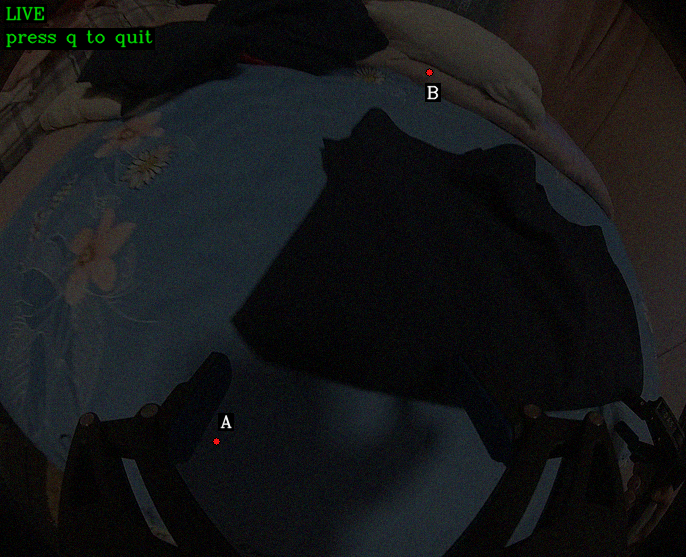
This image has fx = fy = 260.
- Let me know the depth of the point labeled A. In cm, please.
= 10.9
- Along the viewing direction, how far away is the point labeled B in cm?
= 46.8
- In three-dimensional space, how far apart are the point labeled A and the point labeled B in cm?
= 74.9
